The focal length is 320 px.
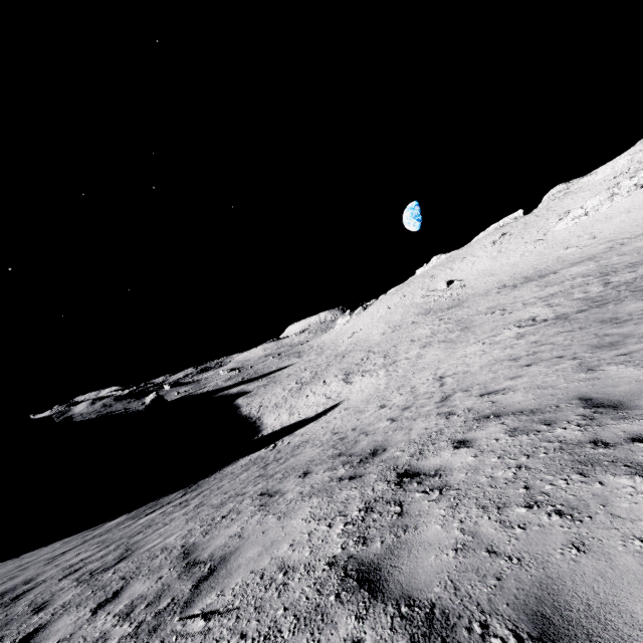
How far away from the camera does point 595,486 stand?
9.25ft

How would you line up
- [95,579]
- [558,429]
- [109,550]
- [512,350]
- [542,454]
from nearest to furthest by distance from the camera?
[542,454], [558,429], [95,579], [109,550], [512,350]

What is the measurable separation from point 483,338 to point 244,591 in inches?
823

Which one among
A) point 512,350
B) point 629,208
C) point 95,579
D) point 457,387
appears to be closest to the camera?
point 95,579

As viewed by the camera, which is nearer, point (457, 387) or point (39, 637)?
point (39, 637)

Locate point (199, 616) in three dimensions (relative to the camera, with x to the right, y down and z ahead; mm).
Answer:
(-1277, 3085, 3363)

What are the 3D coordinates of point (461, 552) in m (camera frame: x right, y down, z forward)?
(1.16, 1.92, 2.67)

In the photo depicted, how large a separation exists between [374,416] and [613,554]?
1187cm

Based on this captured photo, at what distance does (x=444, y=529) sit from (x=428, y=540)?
0.62ft

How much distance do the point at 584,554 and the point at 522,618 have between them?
0.67 metres

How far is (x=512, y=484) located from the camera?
3348mm

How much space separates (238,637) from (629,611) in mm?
2828

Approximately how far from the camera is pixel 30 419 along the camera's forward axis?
71.9 meters

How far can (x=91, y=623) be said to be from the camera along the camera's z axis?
166 inches

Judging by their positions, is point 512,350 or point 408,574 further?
point 512,350

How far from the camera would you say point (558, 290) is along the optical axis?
23719mm

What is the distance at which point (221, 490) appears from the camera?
38.1ft

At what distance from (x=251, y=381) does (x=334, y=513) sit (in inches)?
2840

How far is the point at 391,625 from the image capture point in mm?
2215

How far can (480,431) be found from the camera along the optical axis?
209 inches

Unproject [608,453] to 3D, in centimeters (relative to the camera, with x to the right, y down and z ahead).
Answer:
(289, 133, 324)

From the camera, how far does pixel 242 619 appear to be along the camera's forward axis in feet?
9.80

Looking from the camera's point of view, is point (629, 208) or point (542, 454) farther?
point (629, 208)
